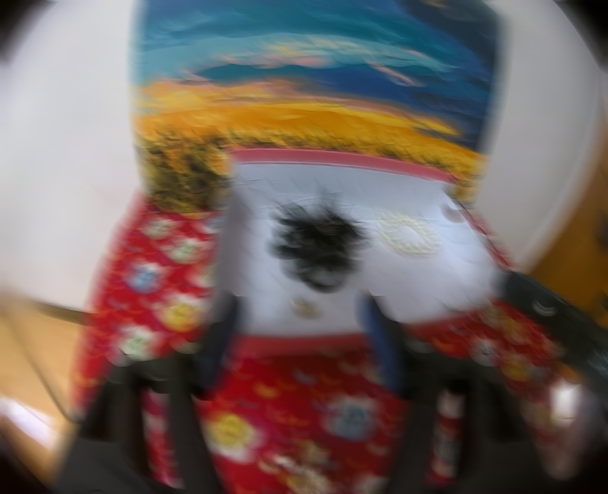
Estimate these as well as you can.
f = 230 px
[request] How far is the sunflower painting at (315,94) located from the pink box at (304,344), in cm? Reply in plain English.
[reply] Measured point to point, the sunflower painting at (315,94) and the pink box at (304,344) are 23.3 centimeters apart.
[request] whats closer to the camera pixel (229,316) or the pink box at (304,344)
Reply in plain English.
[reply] Comparing how far pixel (229,316) and the pink box at (304,344) are from the camera, the nearer is pixel (229,316).
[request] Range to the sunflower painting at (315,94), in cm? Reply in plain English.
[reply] The photo places the sunflower painting at (315,94) at a depth of 21.1 centimeters.
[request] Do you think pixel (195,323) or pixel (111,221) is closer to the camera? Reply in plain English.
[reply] In the comparison between pixel (195,323) and pixel (111,221), the closer to the camera is pixel (195,323).
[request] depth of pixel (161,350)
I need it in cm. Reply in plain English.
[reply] The range from the camera to pixel (161,350) is 14.7 centimeters.
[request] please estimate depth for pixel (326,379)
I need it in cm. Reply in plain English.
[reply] The z-distance from the camera to pixel (326,379) is 15.2 centimeters.
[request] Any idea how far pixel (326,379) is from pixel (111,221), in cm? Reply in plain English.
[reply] The 3D distance between pixel (326,379) and pixel (111,221) comes to 41.9 centimeters.
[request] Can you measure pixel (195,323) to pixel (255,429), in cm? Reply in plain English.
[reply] The distance from pixel (195,323) to pixel (255,429) is 9.7 centimeters.
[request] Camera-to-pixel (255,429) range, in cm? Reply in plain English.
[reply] Looking through the camera, pixel (255,429) is about 11.9 centimeters away.
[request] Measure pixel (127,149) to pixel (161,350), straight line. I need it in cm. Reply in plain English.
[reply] The distance from pixel (127,149) to pixel (161,350) is 27.6 centimeters.
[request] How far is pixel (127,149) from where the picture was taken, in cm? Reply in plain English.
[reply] The distance from the camera to pixel (127,149) is 24.5 centimeters.
